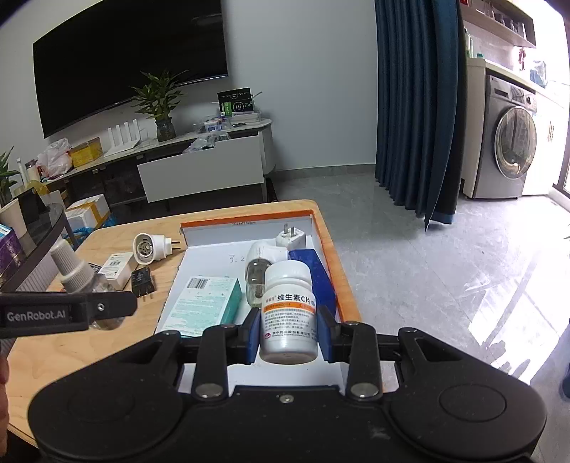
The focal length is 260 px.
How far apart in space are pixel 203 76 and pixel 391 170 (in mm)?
1231

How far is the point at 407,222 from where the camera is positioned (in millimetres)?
1229

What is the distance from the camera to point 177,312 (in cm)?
28.9

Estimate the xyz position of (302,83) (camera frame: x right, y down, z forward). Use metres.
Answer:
(0.100, -1.010, 1.389)

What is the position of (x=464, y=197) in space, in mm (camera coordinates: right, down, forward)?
(1159, -339, 1431)

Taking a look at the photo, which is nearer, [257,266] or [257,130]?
[257,266]

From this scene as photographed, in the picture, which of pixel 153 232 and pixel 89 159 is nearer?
pixel 153 232

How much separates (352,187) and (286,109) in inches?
25.31

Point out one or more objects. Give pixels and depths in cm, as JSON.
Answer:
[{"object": "white plug adapter", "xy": [290, 238], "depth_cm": 38.0}, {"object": "orange-banded label", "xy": [289, 310], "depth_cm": 12.7}]

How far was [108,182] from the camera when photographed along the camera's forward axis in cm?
125.5

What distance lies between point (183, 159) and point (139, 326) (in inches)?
39.16

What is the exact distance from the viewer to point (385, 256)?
3.353 ft

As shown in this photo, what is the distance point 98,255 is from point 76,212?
0.89 meters

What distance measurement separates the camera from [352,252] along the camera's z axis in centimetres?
106.1

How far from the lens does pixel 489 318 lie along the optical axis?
70.1 centimetres

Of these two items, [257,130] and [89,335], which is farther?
[257,130]

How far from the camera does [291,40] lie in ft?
3.98

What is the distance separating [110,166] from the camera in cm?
120.6
